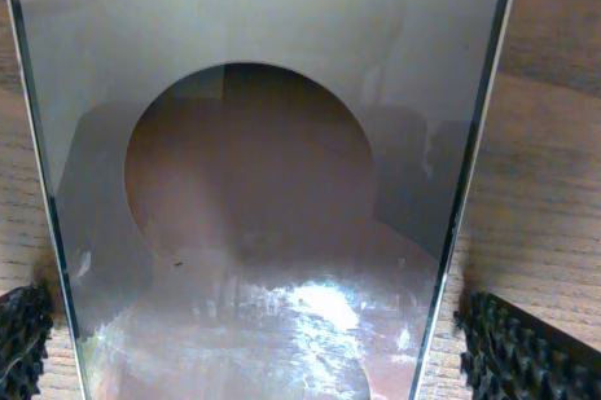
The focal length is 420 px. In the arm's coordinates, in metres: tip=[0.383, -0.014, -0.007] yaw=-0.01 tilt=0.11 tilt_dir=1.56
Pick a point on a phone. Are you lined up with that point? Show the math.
Phone: pixel (257, 67)
Going straight down, the gripper lands at: (261, 316)
Offset right in the image ≈ -0.001 m
Offset up in the image ≈ 0.056 m
Image right, in the arm's axes = (cos(yaw), sin(yaw)) = (cos(-0.01), sin(-0.01)) = (1.000, -0.010)
Image up, in the arm's axes = (-sin(yaw), cos(yaw)) = (0.010, 1.000)
Move = offset right × image right + offset up × image up = -0.001 × (1.000, -0.010) + 0.056 × (0.010, 1.000) = (0.000, 0.056) m
New position = tip + move = (0.383, -0.014) + (0.000, 0.056) = (0.383, 0.042) m
Length of the move = √(0.000² + 0.056²) = 0.056 m
Lined up (within 0.02 m)? 0.056 ≥ 0.02, so no
